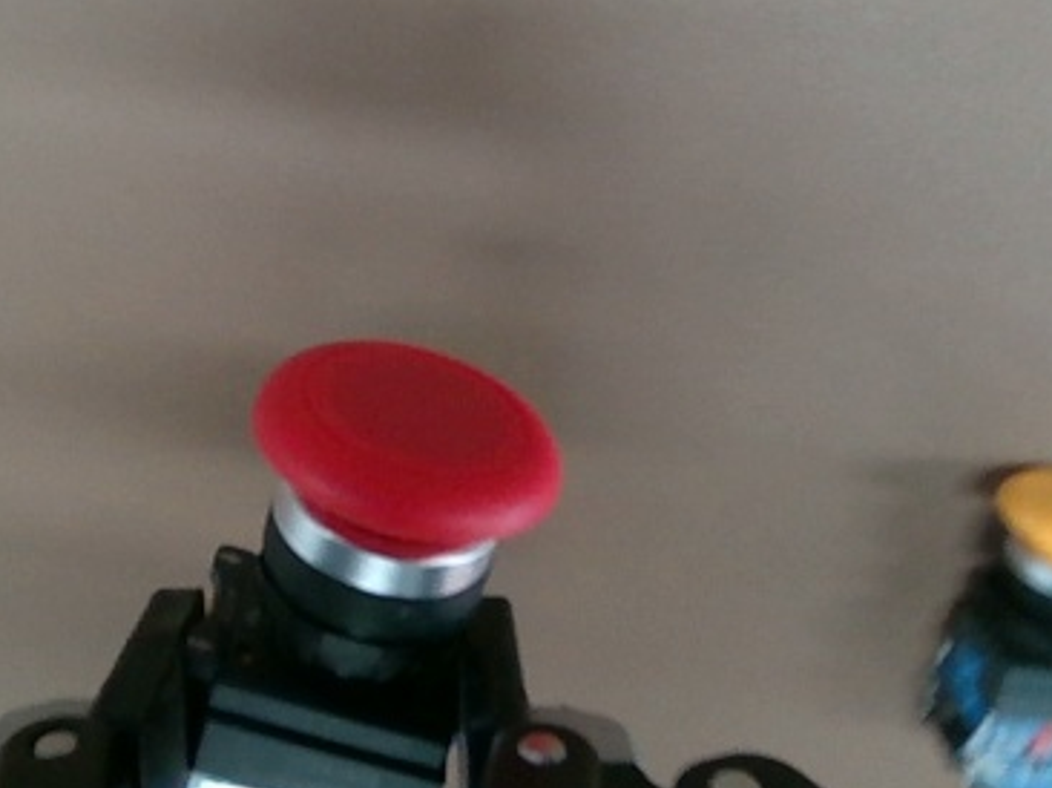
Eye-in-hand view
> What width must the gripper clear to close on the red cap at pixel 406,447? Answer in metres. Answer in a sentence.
Width-wise, the red cap at pixel 406,447 comes in at 0.037m.
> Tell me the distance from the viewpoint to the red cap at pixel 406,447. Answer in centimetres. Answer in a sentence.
The red cap at pixel 406,447 lies at roughly 13.5cm from the camera.
